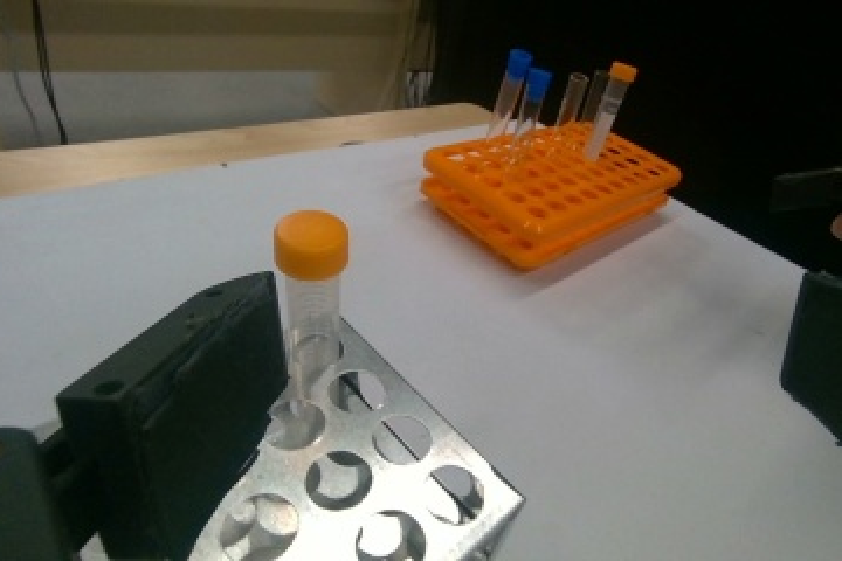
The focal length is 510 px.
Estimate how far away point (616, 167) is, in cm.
46.5
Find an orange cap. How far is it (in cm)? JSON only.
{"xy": [312, 232], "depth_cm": 14.5}
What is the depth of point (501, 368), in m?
0.300
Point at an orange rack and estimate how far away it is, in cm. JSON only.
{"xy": [536, 199], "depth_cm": 37.6}
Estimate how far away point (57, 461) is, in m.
0.057
